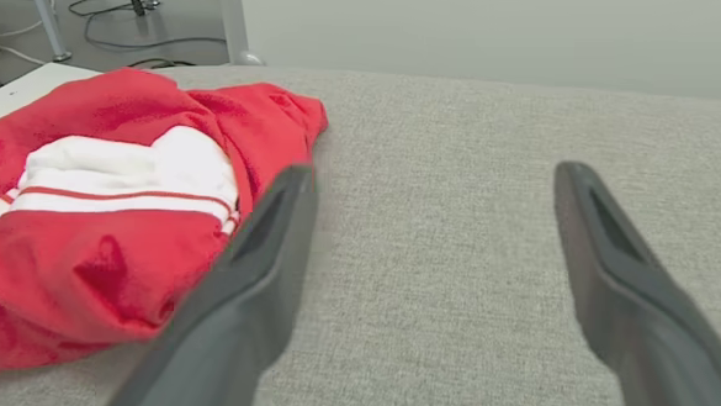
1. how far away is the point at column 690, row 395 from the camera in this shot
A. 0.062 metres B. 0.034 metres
A
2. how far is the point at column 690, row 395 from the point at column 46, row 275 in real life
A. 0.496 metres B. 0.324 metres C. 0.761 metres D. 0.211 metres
D
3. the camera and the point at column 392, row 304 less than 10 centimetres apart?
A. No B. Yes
A
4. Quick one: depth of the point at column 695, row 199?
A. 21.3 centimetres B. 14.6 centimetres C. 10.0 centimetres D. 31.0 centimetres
D
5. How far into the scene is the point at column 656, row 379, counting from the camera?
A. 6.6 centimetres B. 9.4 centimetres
A
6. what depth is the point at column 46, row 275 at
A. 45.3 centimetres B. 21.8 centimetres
B
